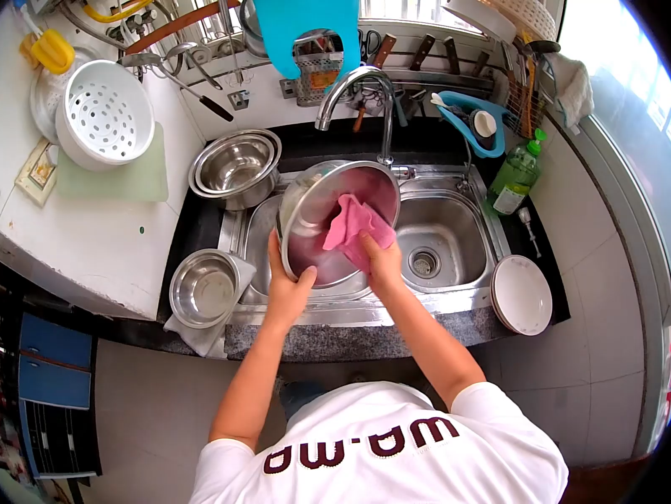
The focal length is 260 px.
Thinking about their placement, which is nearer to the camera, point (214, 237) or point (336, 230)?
point (336, 230)

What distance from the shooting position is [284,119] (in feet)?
2.439

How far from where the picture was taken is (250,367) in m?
0.328

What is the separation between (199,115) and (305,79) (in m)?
0.387

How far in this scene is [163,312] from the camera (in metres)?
0.524

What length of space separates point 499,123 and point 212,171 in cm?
81.8

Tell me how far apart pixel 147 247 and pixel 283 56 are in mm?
517

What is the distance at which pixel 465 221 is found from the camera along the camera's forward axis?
69.8 centimetres

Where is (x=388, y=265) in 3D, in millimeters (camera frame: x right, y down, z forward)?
(87, 23, 414)

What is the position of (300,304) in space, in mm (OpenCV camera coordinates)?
(-49, 74, 356)

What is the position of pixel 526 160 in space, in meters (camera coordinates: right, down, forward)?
(0.494, -0.229, 0.492)

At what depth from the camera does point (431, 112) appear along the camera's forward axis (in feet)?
2.350

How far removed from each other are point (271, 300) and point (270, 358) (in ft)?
0.278

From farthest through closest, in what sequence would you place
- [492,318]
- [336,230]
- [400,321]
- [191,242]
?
[191,242] > [492,318] > [336,230] > [400,321]

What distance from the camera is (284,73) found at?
16.13 inches

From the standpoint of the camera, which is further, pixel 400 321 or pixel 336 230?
pixel 336 230

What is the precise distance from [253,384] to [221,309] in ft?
0.915

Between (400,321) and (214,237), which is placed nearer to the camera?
(400,321)

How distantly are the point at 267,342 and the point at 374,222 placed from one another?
262 millimetres

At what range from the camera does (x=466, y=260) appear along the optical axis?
73.7 centimetres

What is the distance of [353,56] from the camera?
0.418m

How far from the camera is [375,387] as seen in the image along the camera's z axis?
39.8cm

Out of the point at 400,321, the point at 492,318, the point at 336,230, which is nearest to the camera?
the point at 400,321
